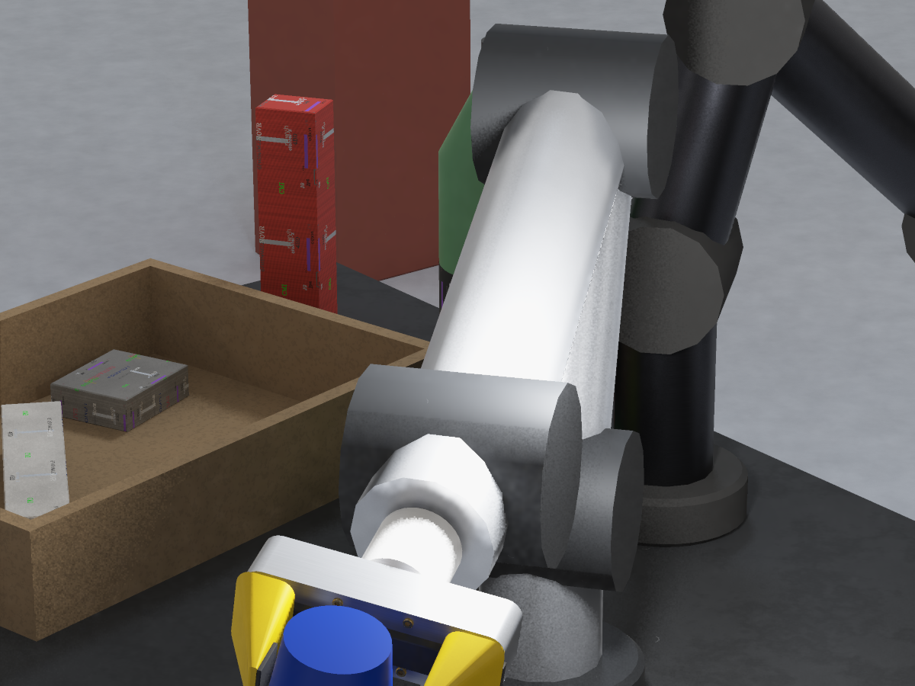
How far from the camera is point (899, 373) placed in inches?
168.49

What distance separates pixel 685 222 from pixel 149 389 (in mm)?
464

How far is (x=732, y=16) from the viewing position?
5.983 feet

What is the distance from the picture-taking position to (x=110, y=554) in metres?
1.87

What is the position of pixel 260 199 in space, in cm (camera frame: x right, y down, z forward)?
(-15.1, -11.0, 226.1)

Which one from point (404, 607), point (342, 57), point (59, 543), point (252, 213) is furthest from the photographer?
point (252, 213)

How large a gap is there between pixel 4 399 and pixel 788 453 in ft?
6.58

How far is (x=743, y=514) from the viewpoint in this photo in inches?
78.05

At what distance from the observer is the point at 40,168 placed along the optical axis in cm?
520.1

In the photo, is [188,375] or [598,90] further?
[188,375]

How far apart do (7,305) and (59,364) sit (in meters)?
2.39

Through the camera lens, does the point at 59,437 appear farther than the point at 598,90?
Yes

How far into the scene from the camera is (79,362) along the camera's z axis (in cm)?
221.9

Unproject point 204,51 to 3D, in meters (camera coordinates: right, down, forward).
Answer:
(-0.506, -0.584, 5.913)

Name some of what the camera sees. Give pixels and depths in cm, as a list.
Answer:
- box (297, 200): 225.1 cm

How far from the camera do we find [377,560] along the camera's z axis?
1.37m

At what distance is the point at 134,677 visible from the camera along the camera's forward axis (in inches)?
70.34

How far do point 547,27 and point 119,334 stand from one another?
65.4 cm
